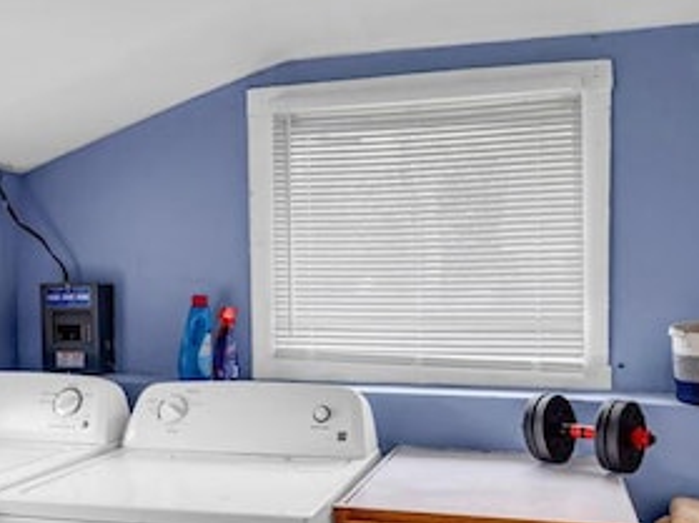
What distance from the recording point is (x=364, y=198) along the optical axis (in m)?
2.53

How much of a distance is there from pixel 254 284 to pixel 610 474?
4.17 ft

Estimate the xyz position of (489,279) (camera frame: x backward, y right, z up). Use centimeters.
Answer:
(-240, 44, -6)

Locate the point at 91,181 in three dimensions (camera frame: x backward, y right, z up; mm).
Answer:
(-2764, -933, 286)

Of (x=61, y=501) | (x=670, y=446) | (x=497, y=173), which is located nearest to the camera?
(x=61, y=501)

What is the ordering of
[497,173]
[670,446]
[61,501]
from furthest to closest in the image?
1. [497,173]
2. [670,446]
3. [61,501]

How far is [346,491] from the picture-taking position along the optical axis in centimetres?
179

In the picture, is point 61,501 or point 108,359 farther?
point 108,359

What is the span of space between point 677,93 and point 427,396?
3.79 feet

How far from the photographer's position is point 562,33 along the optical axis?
2327mm

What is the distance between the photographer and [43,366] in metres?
2.76

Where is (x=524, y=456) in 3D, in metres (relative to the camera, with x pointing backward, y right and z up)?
(-2.12, 0.49, -0.55)

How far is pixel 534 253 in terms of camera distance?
2.37m

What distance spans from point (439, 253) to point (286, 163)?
60 cm

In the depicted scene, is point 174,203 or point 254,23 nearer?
point 254,23

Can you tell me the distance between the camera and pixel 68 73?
220 cm

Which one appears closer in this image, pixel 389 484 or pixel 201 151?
pixel 389 484

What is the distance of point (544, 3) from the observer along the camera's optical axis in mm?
2139

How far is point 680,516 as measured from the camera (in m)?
1.82

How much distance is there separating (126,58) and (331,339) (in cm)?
108

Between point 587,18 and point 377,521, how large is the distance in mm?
1536

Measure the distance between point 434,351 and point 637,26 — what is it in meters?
1.15

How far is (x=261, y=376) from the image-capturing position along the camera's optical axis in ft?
8.39
